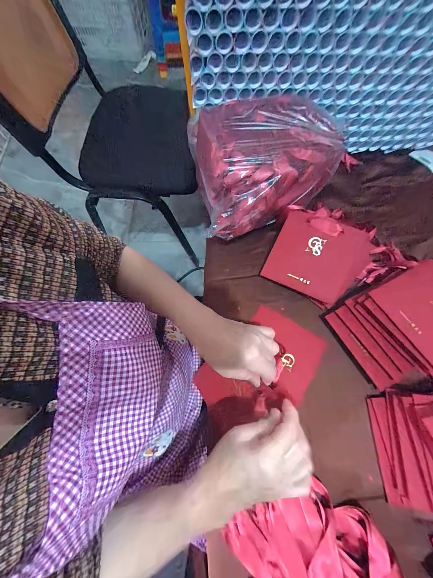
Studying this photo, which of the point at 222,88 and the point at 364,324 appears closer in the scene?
the point at 364,324

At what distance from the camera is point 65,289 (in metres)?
0.21

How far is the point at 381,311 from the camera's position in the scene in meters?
0.35

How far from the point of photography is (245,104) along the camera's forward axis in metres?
0.41

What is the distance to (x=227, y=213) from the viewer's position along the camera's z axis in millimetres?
380

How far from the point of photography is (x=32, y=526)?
16.6 centimetres

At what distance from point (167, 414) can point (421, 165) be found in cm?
83.8

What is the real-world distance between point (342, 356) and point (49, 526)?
0.43 meters

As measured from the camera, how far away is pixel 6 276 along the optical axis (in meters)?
0.17

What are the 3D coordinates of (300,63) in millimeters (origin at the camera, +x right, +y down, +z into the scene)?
(155, -412, 389)

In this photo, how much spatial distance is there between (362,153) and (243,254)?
440 mm

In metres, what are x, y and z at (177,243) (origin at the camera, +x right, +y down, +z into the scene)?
(-0.194, -0.223, 1.051)

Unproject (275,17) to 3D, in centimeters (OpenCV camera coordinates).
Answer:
(9.5, -44.0, 34.4)

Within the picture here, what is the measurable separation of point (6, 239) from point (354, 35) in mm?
593

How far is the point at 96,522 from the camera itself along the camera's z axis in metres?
0.21

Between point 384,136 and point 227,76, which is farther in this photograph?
point 384,136

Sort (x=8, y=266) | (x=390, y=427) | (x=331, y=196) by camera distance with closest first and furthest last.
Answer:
(x=8, y=266) < (x=390, y=427) < (x=331, y=196)

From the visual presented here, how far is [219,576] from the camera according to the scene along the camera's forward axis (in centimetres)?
34.7

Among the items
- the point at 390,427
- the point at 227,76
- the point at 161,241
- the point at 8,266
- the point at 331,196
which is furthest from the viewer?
the point at 161,241

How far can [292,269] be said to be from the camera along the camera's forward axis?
404 millimetres

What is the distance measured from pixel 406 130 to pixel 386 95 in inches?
4.74

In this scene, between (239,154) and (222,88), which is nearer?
(239,154)

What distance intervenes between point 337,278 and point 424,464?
295 mm
